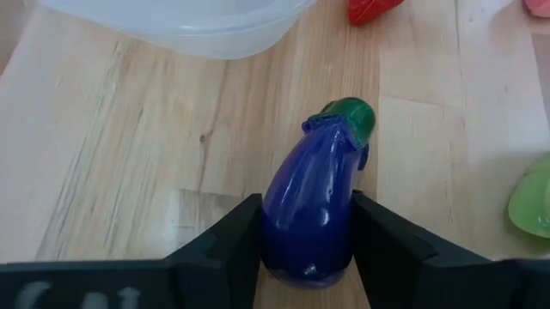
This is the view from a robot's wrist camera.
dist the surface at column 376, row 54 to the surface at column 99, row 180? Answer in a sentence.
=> The vector from the surface at column 376, row 54 to the surface at column 99, row 180 has a length of 5.7 inches.
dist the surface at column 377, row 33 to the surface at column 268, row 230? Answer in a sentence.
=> The vector from the surface at column 377, row 33 to the surface at column 268, row 230 has a length of 4.9 inches.
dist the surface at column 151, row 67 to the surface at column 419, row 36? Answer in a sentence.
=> The vector from the surface at column 151, row 67 to the surface at column 419, row 36 has a length of 5.6 inches.
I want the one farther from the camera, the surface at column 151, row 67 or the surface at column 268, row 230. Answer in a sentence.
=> Measured from the camera, the farther of the surface at column 151, row 67 and the surface at column 268, row 230 is the surface at column 151, row 67.
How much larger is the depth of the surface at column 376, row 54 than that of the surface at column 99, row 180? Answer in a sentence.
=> The surface at column 376, row 54 is farther from the camera than the surface at column 99, row 180 by 1.2 inches.
